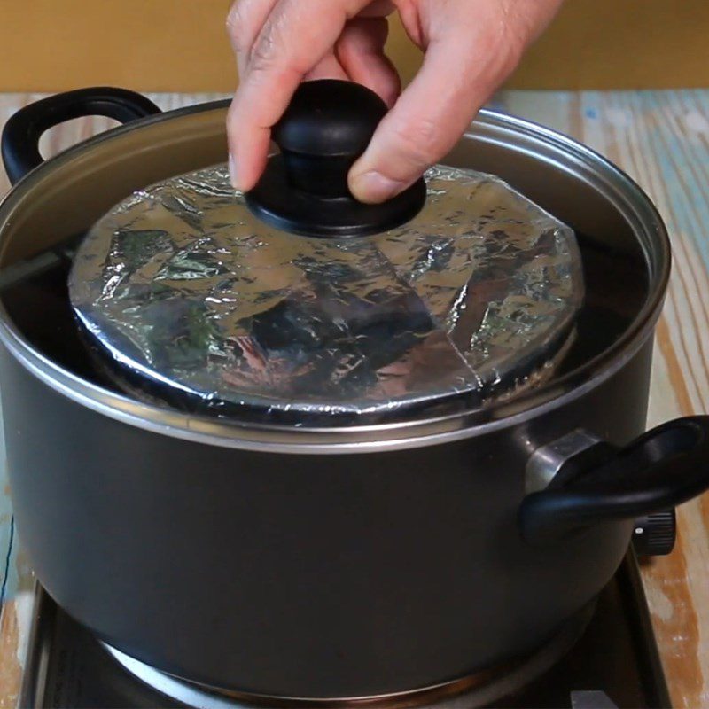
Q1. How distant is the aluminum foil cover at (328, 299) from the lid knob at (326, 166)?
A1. 4.5 centimetres

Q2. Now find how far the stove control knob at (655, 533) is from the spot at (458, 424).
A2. 17.9 centimetres

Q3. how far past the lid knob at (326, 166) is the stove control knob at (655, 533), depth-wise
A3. 9.0 centimetres

